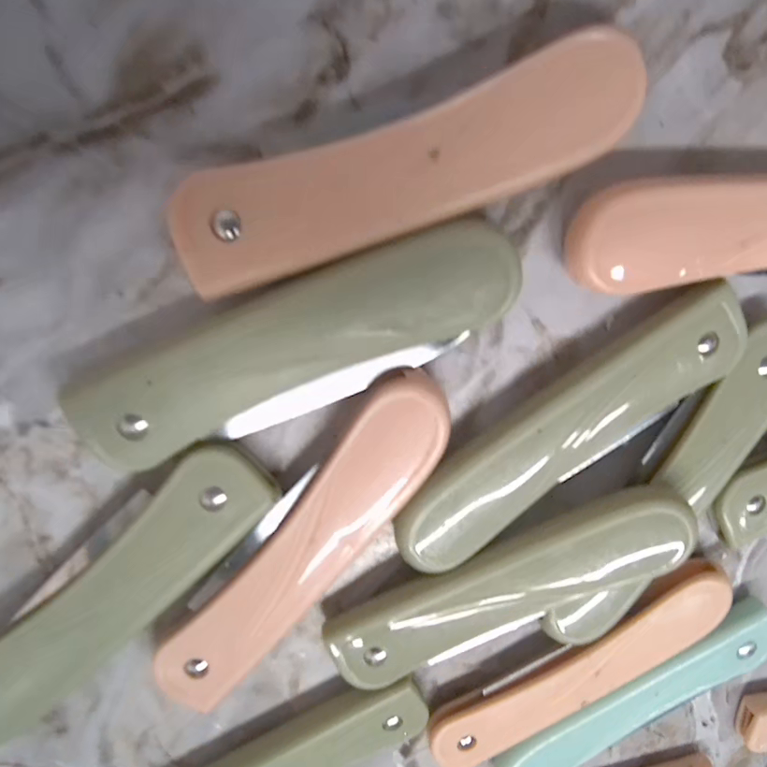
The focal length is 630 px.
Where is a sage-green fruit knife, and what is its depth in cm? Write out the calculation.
Location: (384, 309)
Opposite edges: (82, 440), (517, 254)
Size in the image = √((517 − 82)² + (440 − 254)²) = 473 px
Actual size ≈ 9.7 cm
Depth = focal length × actual size / size in the image = 630 × 9.7 / 473 = 12.9 cm
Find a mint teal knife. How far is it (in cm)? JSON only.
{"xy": [534, 764], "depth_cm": 19.3}
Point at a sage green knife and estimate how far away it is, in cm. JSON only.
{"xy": [354, 726], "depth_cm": 17.3}
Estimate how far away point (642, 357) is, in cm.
14.9
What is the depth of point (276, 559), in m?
0.148
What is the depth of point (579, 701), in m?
0.186
